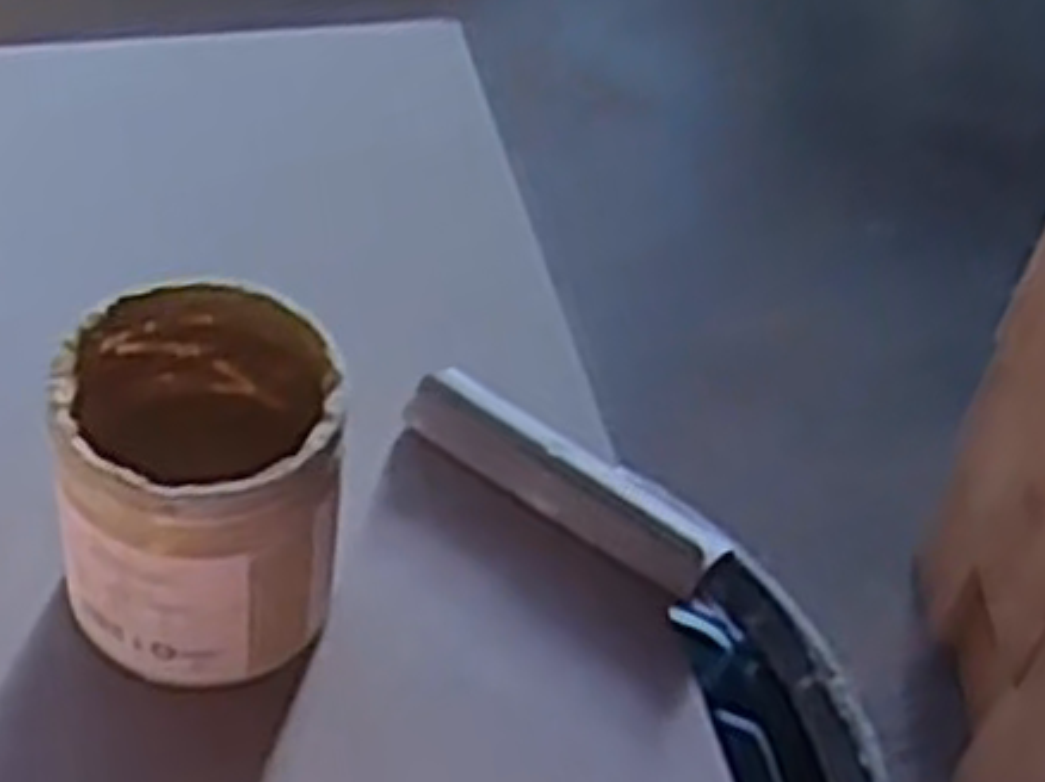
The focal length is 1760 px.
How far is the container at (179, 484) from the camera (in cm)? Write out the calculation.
Edges: (194, 281), (194, 688)
Physical size: about 11.9 cm
Size in pixels = 688 - 281 = 407 px
Depth = focal length * physical size / size in pixels = 1760 * 11.9 / 407 = 51.5 cm
